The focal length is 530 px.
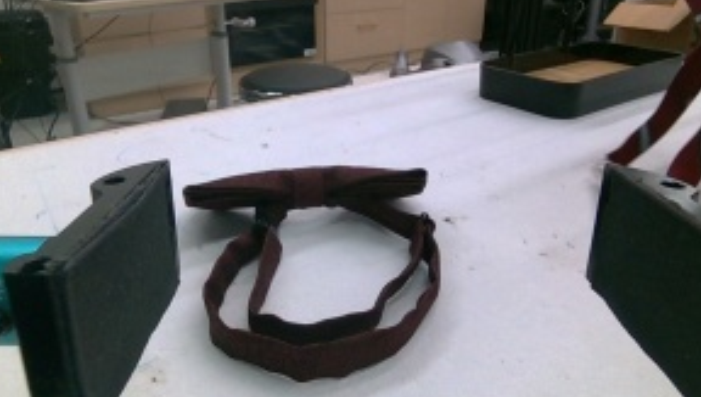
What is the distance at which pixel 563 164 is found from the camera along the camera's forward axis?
346mm

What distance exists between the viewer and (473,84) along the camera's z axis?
1.737 ft

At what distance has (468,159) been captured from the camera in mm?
355

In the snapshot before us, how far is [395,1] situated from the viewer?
310.9 cm

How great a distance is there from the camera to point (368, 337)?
0.183 m

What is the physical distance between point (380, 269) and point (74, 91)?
1.709m

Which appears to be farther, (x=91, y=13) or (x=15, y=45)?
(x=15, y=45)

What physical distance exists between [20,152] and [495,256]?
32.9cm

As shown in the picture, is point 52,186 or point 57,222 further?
point 52,186

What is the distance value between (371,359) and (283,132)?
9.67 inches

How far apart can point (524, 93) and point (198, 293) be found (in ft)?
1.081

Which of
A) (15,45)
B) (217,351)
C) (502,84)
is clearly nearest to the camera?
(217,351)

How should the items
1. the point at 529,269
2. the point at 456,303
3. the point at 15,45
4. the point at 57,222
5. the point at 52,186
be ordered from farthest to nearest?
the point at 15,45
the point at 52,186
the point at 57,222
the point at 529,269
the point at 456,303

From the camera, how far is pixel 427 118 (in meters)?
0.432

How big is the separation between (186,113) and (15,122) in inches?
29.73

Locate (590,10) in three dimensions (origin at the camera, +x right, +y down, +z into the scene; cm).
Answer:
(156.4, -122.7, 342.7)

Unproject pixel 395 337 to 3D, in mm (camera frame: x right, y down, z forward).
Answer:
(15, 48, 189)

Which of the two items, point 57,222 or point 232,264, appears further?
point 57,222

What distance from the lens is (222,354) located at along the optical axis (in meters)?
0.191

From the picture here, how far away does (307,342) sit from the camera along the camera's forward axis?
181 millimetres

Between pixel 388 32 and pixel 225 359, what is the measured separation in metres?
3.182

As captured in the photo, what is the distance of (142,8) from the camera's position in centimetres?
132.7

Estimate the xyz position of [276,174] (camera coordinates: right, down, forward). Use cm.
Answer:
(-3.7, -1.2, 26.4)
